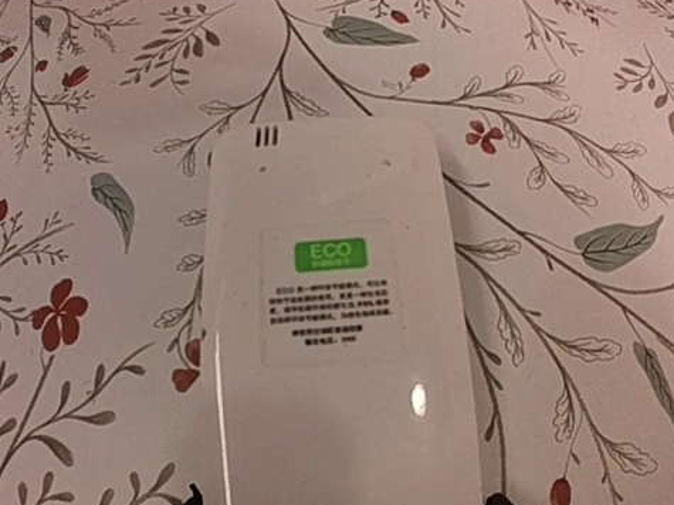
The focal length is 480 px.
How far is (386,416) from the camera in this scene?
90mm

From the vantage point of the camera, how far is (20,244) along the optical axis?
129mm

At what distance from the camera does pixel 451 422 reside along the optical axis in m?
0.089

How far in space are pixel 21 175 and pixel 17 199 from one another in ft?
0.033

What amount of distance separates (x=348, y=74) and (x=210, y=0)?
2.97 inches

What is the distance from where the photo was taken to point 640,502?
0.298 feet

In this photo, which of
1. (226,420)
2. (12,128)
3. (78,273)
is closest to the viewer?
(226,420)

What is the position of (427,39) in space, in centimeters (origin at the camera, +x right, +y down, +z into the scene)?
(3.2, -7.6, 15.9)

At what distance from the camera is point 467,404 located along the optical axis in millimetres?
90

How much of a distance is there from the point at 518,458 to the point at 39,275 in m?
0.138

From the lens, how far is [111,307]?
0.390 ft

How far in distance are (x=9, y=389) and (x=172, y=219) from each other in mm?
68

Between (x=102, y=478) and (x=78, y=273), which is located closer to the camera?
(x=102, y=478)

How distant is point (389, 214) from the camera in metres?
0.106

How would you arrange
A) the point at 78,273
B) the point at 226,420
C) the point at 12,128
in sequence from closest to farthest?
the point at 226,420 → the point at 78,273 → the point at 12,128

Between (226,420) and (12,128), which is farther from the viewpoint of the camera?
(12,128)

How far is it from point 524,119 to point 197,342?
116 millimetres

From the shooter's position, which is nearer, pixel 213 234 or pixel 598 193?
pixel 213 234

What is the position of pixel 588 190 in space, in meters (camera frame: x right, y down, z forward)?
(0.074, -0.019, 0.130)

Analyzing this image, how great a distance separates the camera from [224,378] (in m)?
0.093

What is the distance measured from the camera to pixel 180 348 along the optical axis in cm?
11.4

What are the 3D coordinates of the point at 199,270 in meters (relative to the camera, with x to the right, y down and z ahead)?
(-0.036, 0.004, 0.123)

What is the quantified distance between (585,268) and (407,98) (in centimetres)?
7.4
